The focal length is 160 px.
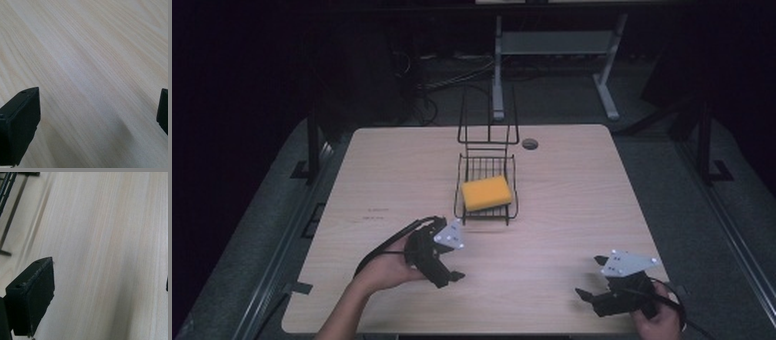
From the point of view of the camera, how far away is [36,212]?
18.8 cm

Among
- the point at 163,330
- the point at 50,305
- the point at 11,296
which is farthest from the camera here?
the point at 50,305

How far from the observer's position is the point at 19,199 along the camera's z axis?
196 millimetres

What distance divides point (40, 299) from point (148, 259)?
0.380 feet

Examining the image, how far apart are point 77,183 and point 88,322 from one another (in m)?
0.155

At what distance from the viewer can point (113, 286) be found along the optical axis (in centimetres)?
15.4

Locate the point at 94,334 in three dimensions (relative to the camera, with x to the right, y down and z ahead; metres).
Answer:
(0.010, 0.074, 0.147)

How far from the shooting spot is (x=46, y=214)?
18.5 cm

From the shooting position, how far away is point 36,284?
7.4 centimetres

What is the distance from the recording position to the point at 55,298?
0.161 meters

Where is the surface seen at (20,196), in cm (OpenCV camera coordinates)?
(-7.6, -7.1, 19.7)

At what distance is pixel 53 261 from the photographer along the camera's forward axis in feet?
0.560

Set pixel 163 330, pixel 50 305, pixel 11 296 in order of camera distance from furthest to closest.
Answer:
pixel 50 305, pixel 163 330, pixel 11 296

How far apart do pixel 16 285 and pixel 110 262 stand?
10.7 cm

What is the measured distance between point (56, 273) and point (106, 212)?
85mm

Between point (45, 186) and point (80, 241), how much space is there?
8.5 cm

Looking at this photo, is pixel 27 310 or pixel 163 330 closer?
pixel 27 310

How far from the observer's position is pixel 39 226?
0.601ft

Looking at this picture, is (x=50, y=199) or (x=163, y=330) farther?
(x=50, y=199)

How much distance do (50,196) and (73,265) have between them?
0.291 feet

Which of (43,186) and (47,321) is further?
(43,186)

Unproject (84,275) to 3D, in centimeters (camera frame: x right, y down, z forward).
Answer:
(0.1, 2.0, 16.2)

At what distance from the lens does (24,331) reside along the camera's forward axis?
7.1cm
